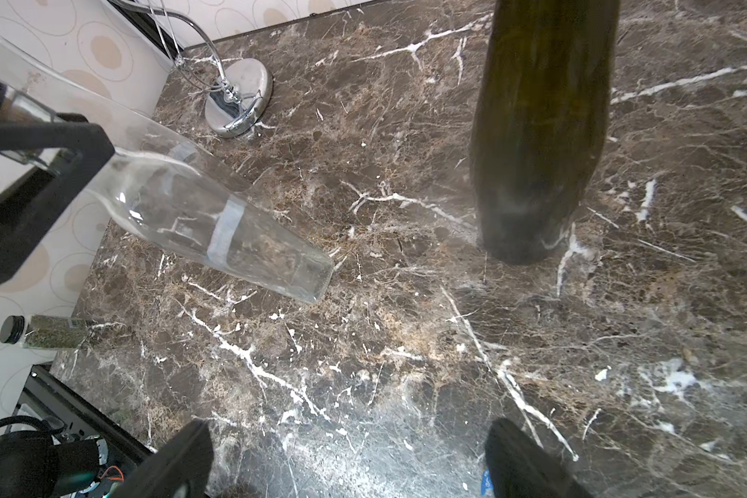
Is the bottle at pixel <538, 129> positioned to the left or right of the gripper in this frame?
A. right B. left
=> A. right
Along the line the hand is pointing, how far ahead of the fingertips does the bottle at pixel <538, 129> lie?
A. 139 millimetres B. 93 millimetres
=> B. 93 millimetres
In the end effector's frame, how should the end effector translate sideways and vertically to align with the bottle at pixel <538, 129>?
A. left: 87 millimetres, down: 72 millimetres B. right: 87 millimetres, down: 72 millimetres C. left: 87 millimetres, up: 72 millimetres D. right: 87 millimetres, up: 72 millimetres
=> D. right: 87 millimetres, up: 72 millimetres
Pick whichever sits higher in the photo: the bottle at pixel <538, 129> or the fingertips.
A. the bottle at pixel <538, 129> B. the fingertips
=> A. the bottle at pixel <538, 129>
